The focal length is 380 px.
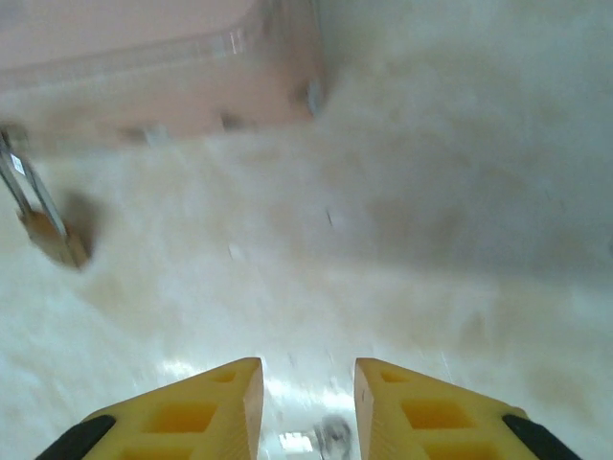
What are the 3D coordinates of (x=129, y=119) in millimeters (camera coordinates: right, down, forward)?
(-67, -43, 141)

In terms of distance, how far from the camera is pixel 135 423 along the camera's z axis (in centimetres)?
6.2

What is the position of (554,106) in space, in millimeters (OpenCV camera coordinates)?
(103, -53, 156)

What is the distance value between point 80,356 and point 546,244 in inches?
9.30

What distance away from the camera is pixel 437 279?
0.17 metres

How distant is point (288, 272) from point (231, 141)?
0.227ft

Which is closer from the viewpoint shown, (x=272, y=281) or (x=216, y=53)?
(x=216, y=53)

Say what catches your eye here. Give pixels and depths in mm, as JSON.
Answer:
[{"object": "padlock", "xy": [51, 235], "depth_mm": 175}]

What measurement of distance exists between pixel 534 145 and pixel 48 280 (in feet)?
0.82

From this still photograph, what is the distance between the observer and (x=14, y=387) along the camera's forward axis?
21.1 centimetres

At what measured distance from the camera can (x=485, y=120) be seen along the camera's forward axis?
161mm

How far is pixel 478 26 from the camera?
16.0 centimetres

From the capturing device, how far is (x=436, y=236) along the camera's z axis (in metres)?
0.17

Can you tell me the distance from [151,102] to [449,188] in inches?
4.85

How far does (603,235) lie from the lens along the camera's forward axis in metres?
0.15

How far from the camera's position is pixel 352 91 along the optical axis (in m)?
0.17

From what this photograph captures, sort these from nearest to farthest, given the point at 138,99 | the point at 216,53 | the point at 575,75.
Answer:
the point at 216,53 < the point at 138,99 < the point at 575,75

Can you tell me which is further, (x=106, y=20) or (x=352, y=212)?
(x=352, y=212)
